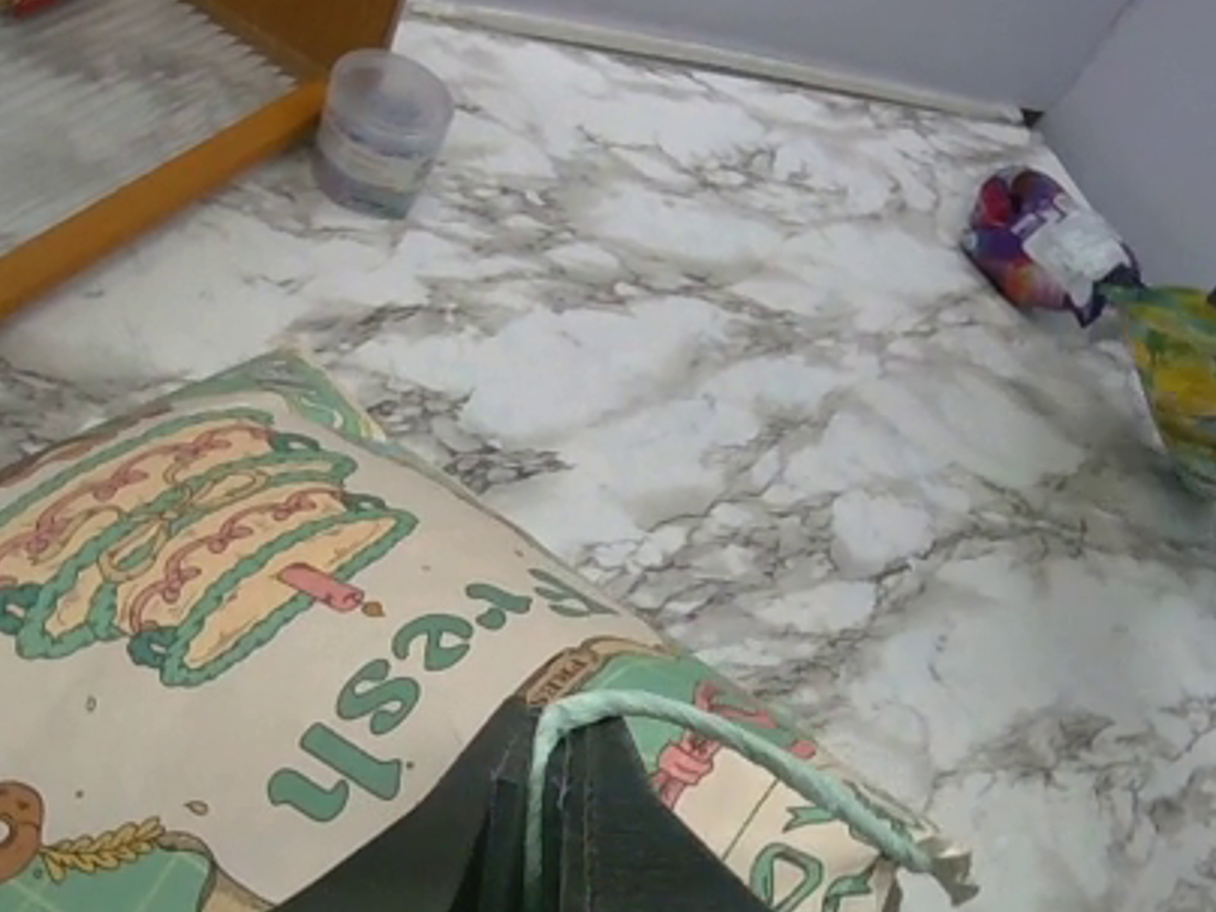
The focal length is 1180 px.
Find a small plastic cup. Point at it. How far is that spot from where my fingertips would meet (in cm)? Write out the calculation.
Where the fingertips would meet: at (552, 722), depth: about 14.9 cm
Small plastic cup: at (389, 106), depth: about 54.8 cm
Ahead = object depth - fingertip depth = 54.8 - 14.9 = 39.9 cm
Right of the fingertips: about -9.6 cm
Down from the fingertips: about -23.7 cm
Straight-line distance = sqrt(ahead^2 + right^2 + down^2) = sqrt(39.9^2 + (-9.6)^2 + (-23.7)^2) = 47.4 cm
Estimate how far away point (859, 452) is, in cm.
63.1
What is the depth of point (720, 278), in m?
0.67
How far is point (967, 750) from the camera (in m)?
0.55
